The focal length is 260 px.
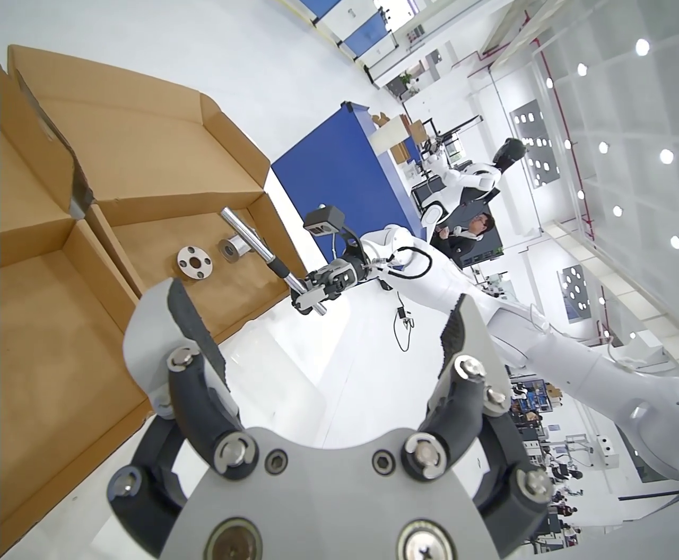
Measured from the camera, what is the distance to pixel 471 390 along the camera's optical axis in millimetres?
75

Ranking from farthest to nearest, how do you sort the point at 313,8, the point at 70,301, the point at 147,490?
the point at 313,8, the point at 70,301, the point at 147,490

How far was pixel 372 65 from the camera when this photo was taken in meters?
5.717

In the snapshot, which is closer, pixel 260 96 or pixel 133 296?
pixel 133 296

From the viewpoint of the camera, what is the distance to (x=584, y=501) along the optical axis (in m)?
4.454

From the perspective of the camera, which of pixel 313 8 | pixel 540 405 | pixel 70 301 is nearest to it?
pixel 70 301

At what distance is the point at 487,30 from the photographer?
513.2 cm

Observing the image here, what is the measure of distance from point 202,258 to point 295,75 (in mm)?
3369

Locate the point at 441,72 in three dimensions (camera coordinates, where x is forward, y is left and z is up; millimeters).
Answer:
(5927, -2728, 5237)

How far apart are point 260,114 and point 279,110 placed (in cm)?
36.8

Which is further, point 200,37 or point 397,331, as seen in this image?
point 397,331

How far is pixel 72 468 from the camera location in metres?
0.214

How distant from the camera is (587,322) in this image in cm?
614.2

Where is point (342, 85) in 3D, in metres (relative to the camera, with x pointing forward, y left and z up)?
(4.184, -0.209, 3.416)

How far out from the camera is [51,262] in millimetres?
266

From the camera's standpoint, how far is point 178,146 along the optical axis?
42.6 cm

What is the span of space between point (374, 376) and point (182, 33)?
2757mm

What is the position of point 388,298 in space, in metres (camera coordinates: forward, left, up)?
(2.893, -0.661, -0.149)

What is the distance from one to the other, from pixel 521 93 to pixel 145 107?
8290mm

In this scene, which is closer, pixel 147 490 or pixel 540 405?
pixel 147 490

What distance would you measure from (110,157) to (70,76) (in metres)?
0.135

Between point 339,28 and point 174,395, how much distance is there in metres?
6.460

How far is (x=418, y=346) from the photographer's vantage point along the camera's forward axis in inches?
127.26
